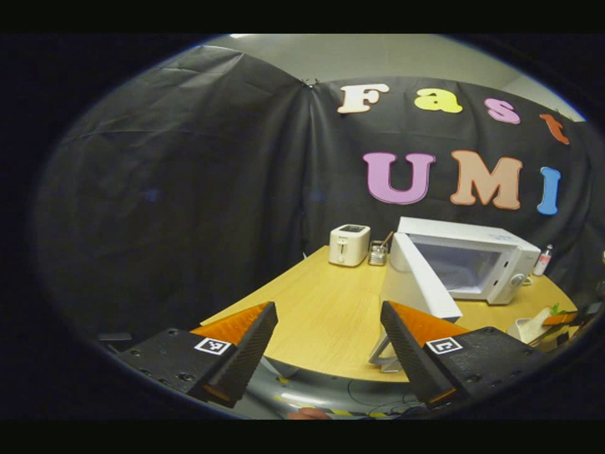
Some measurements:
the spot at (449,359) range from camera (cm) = 4.7
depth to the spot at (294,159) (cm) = 90.5
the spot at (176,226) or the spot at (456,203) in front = spot at (176,226)
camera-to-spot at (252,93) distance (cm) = 64.8
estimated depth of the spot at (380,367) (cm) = 26.7
